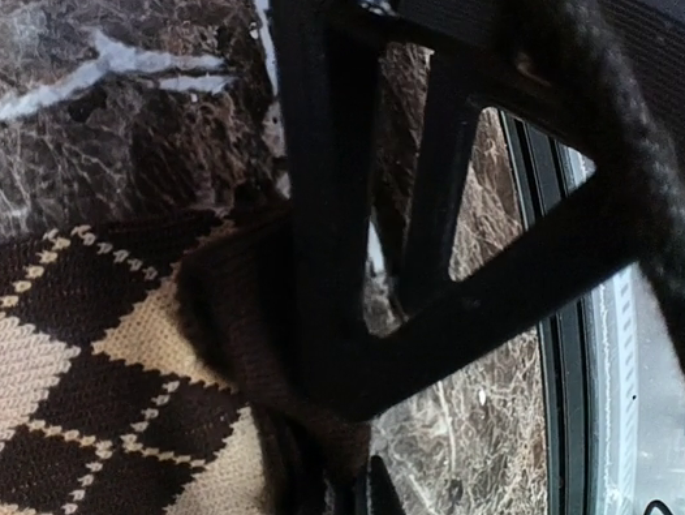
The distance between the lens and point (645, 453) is 10 inches.
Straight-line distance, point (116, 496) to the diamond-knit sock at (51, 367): 1 inch.
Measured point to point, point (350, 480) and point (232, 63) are 4 inches apart.
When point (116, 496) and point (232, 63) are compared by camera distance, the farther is point (232, 63).
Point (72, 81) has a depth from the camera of 3 inches.
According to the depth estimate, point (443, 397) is 5 inches from the camera.
